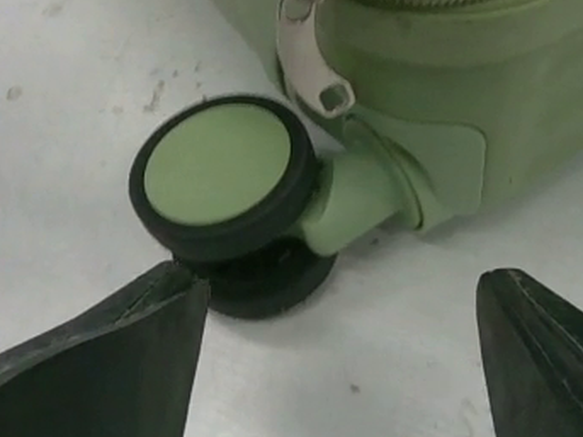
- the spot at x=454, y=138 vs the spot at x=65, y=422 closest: The spot at x=65, y=422
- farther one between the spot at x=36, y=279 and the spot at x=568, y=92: The spot at x=36, y=279
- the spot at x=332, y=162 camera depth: 22.0 cm
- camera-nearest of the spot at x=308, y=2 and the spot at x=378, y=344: The spot at x=308, y=2
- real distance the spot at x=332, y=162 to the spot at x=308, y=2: 7.6 cm
